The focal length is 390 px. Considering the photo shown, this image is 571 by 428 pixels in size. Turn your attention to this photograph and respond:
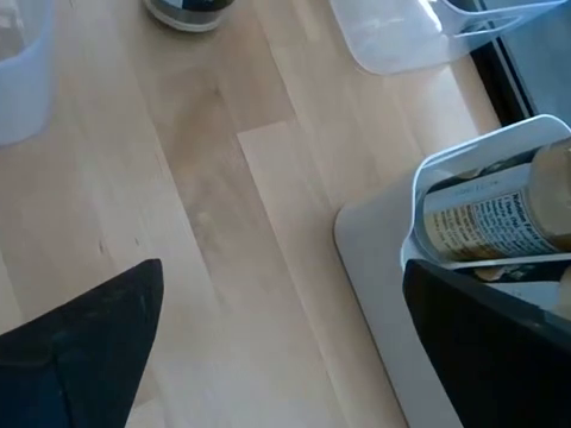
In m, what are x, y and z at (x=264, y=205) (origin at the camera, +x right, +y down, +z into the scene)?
(-0.013, -0.005, 0.239)

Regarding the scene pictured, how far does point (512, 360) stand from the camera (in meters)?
0.076

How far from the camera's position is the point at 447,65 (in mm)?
337

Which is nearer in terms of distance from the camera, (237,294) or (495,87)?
(237,294)

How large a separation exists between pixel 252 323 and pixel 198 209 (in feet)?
0.239

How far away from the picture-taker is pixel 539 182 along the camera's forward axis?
0.653 ft

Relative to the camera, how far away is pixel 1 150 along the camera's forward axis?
0.602ft

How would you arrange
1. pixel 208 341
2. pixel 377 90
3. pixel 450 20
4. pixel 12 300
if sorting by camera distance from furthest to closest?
pixel 377 90 → pixel 450 20 → pixel 208 341 → pixel 12 300

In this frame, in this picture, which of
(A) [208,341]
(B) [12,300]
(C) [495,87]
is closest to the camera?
(B) [12,300]

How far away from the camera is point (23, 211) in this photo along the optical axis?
182 mm

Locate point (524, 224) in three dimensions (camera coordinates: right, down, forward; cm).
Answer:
(12.1, 0.5, 20.9)

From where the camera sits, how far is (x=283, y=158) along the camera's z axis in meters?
0.252

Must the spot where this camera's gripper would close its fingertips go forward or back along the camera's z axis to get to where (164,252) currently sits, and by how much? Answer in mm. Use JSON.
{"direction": "forward", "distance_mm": 99}

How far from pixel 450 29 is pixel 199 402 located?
0.861 ft

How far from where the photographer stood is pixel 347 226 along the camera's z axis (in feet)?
0.796

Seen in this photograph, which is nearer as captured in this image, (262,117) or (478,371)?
(478,371)

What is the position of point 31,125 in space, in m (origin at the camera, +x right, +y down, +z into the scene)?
(-0.125, -0.044, 0.178)

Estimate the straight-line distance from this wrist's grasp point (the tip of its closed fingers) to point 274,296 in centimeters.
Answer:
12.4

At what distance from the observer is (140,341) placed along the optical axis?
0.086 m

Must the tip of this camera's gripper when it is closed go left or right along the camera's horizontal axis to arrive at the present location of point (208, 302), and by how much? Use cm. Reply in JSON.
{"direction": "left", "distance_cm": 4.3}

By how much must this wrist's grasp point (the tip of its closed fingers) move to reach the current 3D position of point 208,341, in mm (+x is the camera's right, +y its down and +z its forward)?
(-43, 51, 99)

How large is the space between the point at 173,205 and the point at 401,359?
0.158 meters

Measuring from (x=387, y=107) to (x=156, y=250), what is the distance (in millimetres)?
200

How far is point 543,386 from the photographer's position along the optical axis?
7.0 cm

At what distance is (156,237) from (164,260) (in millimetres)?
14

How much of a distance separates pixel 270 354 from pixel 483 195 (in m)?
0.150
